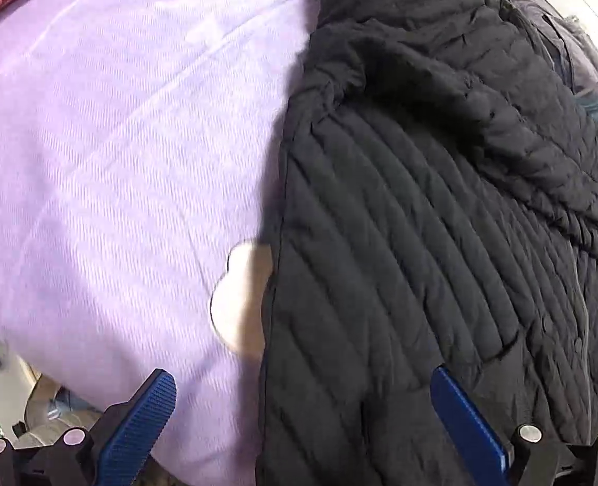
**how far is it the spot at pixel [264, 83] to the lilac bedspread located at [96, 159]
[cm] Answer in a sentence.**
The distance from the spot at pixel [264, 83] to the lilac bedspread located at [96, 159] is 12.9 cm.

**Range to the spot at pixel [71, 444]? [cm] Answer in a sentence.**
From the viewpoint of this photo, the spot at pixel [71, 444] is 5.4 cm away.

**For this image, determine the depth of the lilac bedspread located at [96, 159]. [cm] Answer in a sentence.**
The lilac bedspread located at [96, 159] sits 15.8 cm from the camera.

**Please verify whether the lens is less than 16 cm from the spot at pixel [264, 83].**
nope

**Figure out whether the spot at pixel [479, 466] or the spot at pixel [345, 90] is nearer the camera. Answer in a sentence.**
In the comparison between the spot at pixel [345, 90] and the spot at pixel [479, 466], the closer to the camera is the spot at pixel [479, 466].

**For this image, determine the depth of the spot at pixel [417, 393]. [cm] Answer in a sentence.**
In camera coordinates, the spot at pixel [417, 393] has a depth of 13.8 cm.

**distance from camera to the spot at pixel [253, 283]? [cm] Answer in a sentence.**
The camera is separated from the spot at pixel [253, 283] by 16.5 cm.

